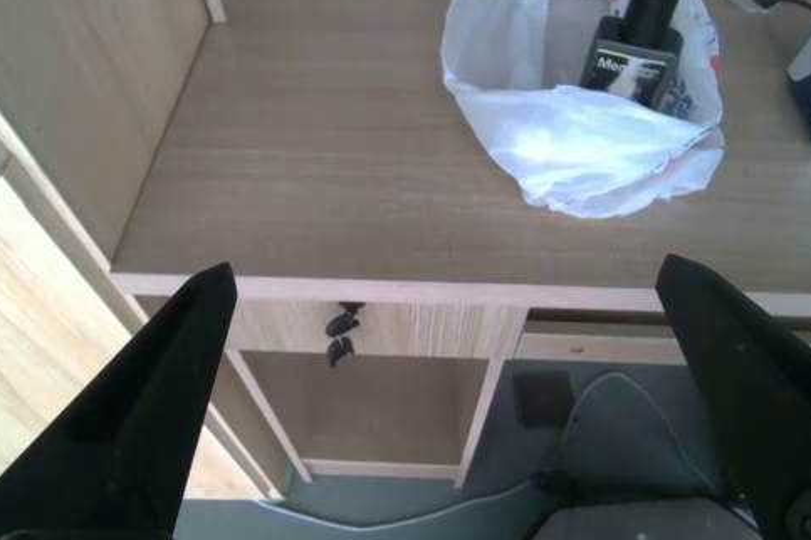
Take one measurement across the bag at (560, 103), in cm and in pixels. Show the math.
Physical size ~ 19.5 cm
Edges: (459, 103), (721, 103)
Apparent size = 721 - 459 = 262 px
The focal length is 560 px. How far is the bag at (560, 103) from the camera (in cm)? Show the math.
Depth = focal length * physical size / apparent size = 560 * 19.5 / 262 = 41.7 cm
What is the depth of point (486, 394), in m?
0.638
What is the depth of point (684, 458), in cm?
102.1
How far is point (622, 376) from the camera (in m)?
1.114
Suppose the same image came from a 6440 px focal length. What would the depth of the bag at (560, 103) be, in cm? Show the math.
Depth = focal length * physical size / apparent size = 6440 * 19.5 / 262 = 479.3 cm
